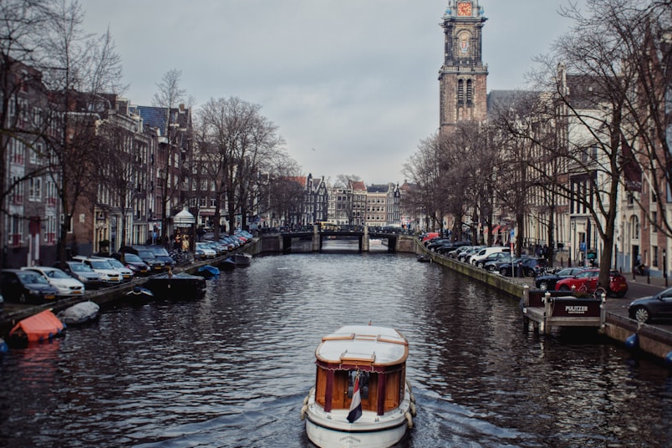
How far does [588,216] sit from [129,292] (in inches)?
1662

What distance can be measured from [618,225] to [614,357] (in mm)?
35118

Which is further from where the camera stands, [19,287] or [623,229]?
[623,229]

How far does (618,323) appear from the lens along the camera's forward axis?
95.8 feet

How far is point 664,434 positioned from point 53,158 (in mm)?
34521

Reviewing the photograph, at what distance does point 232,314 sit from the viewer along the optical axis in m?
38.0

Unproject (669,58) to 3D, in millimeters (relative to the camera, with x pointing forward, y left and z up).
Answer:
(23735, -11379, 5651)

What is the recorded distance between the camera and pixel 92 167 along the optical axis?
44.9 meters

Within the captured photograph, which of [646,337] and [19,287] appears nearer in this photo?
[646,337]

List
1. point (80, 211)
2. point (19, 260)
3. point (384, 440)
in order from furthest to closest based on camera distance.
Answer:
point (80, 211) > point (19, 260) > point (384, 440)

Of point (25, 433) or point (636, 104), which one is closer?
point (25, 433)

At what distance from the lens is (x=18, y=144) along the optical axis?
48.6 m

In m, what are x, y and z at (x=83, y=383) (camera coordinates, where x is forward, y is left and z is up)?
(21.88, 7.63, -4.80)

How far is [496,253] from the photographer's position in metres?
62.8

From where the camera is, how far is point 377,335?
19.5 meters

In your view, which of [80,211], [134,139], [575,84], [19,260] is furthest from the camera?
[134,139]

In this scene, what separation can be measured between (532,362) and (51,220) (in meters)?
43.7

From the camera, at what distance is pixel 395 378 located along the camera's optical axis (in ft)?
56.9

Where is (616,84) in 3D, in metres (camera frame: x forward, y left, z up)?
(30.42, -12.21, 6.06)

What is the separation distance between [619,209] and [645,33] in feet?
119

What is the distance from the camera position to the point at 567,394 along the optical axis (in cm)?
2138

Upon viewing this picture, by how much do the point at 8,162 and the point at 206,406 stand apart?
31.3m

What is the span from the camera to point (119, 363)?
24941 mm
